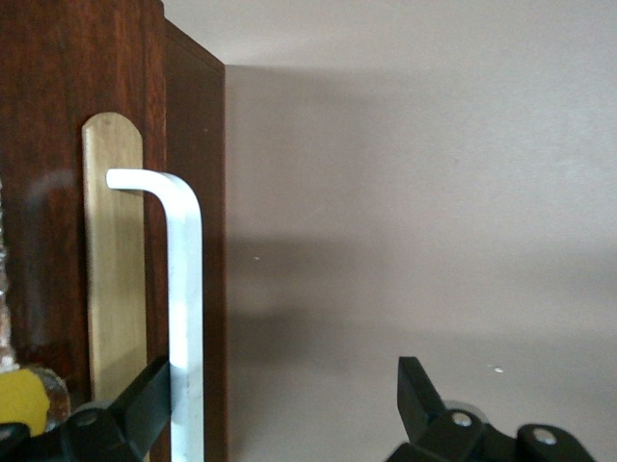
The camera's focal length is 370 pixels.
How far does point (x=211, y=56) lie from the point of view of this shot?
26.4 cm

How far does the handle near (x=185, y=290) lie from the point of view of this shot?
13.3 cm

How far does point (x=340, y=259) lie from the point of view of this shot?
27.5 cm

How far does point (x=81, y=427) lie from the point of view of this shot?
10.0 cm

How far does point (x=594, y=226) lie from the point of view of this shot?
23.3 cm

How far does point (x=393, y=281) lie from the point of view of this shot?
26.7 cm

